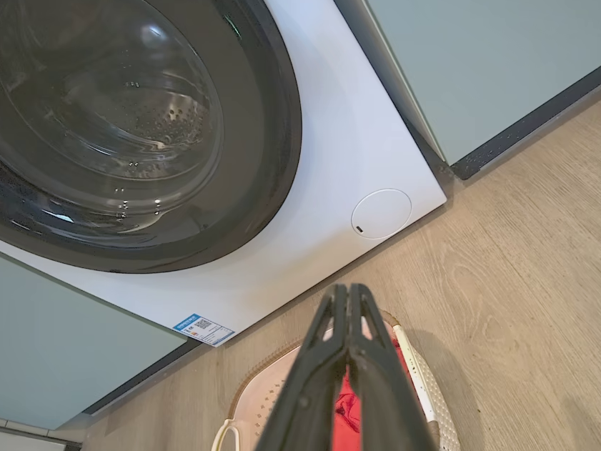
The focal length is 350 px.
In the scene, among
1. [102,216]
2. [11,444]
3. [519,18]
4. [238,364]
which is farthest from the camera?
[11,444]

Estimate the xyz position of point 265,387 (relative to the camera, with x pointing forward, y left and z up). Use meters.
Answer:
(0.534, 0.053, -0.244)

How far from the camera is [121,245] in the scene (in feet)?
1.895

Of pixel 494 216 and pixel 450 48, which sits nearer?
pixel 450 48

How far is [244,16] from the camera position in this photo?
1.253 feet

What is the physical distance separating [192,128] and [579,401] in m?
0.595

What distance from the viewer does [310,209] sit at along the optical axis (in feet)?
1.956

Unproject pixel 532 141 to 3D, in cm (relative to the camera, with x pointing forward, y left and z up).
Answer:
(62.0, -43.6, 16.0)

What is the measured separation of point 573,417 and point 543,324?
0.118 m

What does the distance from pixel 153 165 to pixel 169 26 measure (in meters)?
0.198

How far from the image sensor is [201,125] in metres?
0.499

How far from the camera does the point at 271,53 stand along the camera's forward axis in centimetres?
40.4

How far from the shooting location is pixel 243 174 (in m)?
0.517

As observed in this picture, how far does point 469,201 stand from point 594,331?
30.4 centimetres

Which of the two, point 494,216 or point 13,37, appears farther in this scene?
point 494,216

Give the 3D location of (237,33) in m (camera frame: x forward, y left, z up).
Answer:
(0.394, 0.067, 0.207)

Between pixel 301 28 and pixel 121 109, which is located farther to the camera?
pixel 121 109

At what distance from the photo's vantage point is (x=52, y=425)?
96.8 cm

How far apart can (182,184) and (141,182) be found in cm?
5.9

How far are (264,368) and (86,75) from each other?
1.464 feet

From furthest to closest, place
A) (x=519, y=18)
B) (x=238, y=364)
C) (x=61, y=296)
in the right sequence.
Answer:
(x=238, y=364), (x=61, y=296), (x=519, y=18)

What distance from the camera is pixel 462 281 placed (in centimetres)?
55.1

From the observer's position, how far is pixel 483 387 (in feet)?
1.454
